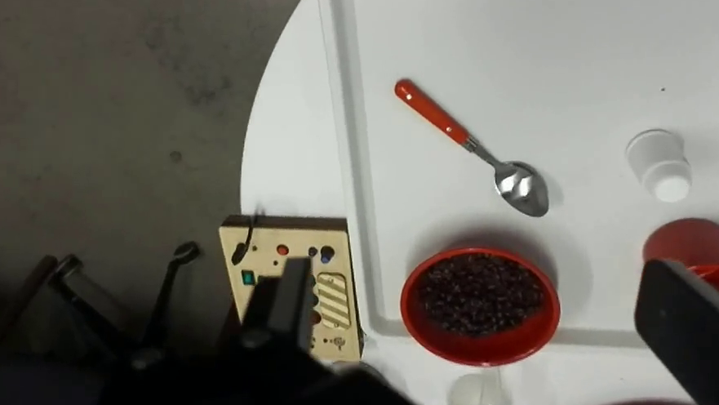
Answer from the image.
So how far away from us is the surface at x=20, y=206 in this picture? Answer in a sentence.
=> The depth of the surface at x=20, y=206 is 77.3 inches.
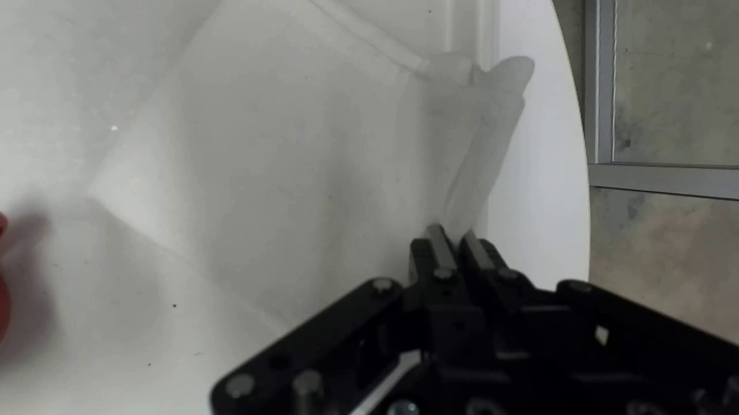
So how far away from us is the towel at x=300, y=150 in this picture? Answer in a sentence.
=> The depth of the towel at x=300, y=150 is 9.7 inches.
